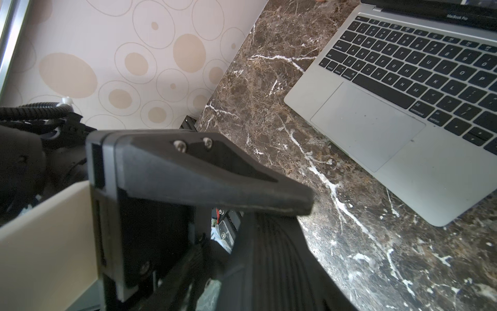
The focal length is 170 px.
- Would a gripper nudging the silver-grey laptop straight to the image's vertical midline push it right or left?
= left
- Sweeping sideways from the photo's centre, which direction gets you to the silver-grey laptop before you hit the edge, right or left?
= right
